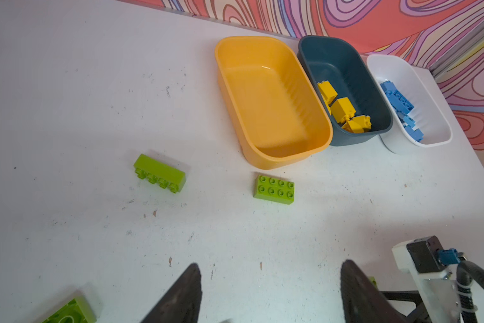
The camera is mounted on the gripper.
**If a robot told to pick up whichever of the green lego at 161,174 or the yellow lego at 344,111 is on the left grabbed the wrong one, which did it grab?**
the yellow lego

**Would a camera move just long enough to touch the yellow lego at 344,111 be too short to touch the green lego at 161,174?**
no

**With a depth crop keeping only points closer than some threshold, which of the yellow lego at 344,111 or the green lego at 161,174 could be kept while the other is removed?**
the green lego

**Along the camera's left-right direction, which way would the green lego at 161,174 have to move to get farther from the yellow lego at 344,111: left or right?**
left

